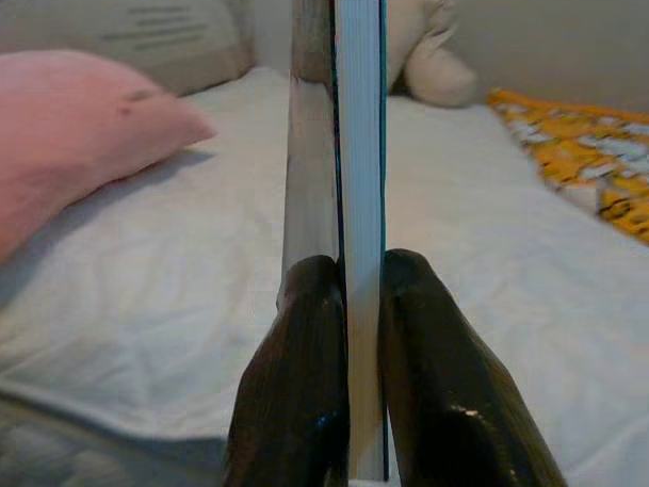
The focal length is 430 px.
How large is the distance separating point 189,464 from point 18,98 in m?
0.41

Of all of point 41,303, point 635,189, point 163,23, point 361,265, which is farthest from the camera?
point 163,23

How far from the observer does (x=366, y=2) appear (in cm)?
7.6

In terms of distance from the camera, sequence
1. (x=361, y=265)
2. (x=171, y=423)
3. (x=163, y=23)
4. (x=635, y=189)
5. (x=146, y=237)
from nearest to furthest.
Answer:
(x=361, y=265), (x=171, y=423), (x=146, y=237), (x=635, y=189), (x=163, y=23)

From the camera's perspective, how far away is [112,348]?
358 millimetres

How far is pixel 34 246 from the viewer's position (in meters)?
0.43

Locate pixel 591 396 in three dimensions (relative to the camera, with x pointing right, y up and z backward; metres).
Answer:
(0.218, -0.125, -0.352)

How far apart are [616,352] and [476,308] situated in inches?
4.95

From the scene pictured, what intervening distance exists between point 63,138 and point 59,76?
0.12 m

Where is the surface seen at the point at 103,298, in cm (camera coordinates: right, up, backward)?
(-19.9, -5.0, -38.7)

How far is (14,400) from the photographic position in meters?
0.36

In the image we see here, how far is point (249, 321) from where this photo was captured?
374 mm

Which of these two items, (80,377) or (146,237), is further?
(146,237)

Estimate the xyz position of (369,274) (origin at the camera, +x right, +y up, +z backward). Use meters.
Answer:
(0.009, -0.006, -0.083)

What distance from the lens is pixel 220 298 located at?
1.288ft

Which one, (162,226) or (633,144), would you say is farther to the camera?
(633,144)

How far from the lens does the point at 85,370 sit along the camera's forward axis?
1.155 ft

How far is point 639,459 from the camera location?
32.2cm

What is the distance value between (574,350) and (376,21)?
406mm

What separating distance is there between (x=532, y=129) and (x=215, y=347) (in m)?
0.97

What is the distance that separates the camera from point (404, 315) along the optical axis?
0.239ft

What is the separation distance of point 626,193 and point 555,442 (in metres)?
0.55
